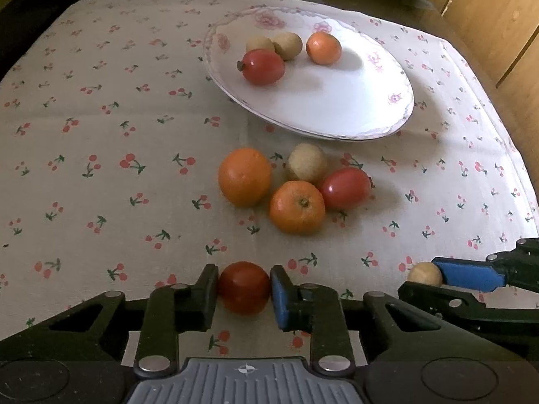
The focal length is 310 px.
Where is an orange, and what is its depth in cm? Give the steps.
Position in the image: (246, 171)
Endpoints: (225, 196), (265, 156)
Span in the image = √((265 - 225)² + (196 - 156)²) = 57 px
Real span ≈ 3.4 cm
Depth = focal length × real span / span in the image = 310 × 3.4 / 57 = 18.5 cm
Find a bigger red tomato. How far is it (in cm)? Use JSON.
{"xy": [243, 287], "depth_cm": 13.9}
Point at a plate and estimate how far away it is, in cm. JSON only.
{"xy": [361, 97], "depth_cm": 25.4}
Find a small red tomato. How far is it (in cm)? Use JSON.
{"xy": [261, 66], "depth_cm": 22.5}
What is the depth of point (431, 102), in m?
0.279
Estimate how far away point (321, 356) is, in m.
0.063
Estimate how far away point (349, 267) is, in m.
0.187
